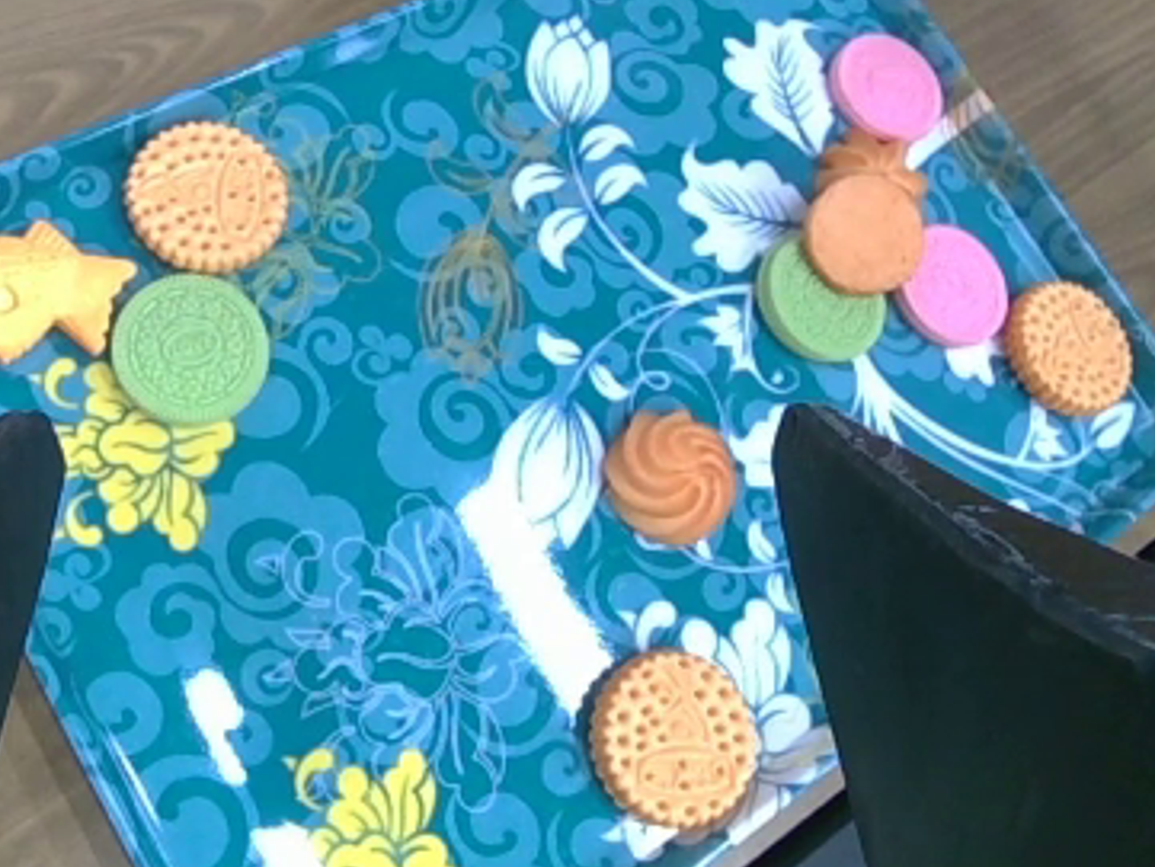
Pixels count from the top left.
- Would a person carrying the teal flowered tray at (x=449, y=247) over to the orange swirl at (x=676, y=478) have to move it toward the right or the left side of the photo?
- Right.
- Relative to where the teal flowered tray at (x=449, y=247) is in the frame, is the orange swirl at (x=676, y=478) up or down?
- Down.
- Is the orange swirl at (x=676, y=478) more than 0.08 m wide from edge to edge?
- No.
